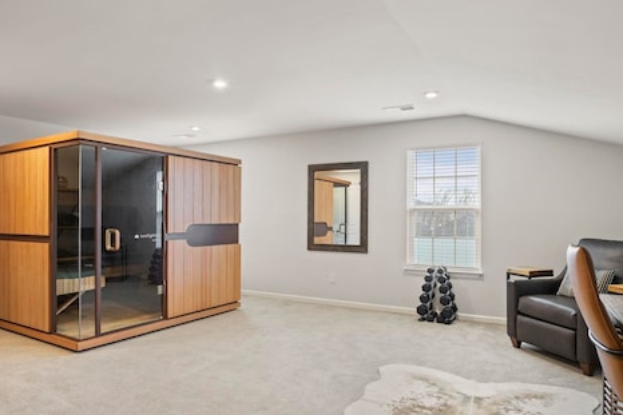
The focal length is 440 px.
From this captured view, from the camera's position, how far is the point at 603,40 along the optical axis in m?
2.26

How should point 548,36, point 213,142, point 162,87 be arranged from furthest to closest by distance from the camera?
1. point 213,142
2. point 162,87
3. point 548,36

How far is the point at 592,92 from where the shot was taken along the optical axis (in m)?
3.14

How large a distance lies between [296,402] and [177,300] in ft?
8.23

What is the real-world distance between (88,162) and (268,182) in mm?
2990

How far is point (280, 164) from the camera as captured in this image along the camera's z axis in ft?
21.9

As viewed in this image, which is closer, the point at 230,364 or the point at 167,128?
the point at 230,364

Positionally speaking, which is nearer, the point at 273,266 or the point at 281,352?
the point at 281,352

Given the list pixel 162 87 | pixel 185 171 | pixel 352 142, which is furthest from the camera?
pixel 352 142

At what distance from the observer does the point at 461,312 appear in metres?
5.23

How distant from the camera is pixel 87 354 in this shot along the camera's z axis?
3.85 m

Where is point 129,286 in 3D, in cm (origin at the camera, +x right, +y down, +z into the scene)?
(-190, 83, 452)

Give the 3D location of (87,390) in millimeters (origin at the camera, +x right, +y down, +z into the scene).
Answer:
(-1574, 1290, 3028)

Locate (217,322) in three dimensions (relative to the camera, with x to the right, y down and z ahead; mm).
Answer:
(-1103, 1350, 5061)

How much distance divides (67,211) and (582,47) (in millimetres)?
4300

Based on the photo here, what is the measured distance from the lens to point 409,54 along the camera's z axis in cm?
335

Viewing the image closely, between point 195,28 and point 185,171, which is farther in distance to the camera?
point 185,171

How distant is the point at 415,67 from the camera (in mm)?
3637

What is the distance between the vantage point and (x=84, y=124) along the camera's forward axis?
599cm

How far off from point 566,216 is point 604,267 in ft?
3.00

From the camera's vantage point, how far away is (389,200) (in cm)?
574

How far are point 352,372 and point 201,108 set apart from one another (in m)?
3.39

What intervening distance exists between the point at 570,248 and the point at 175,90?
12.2 feet
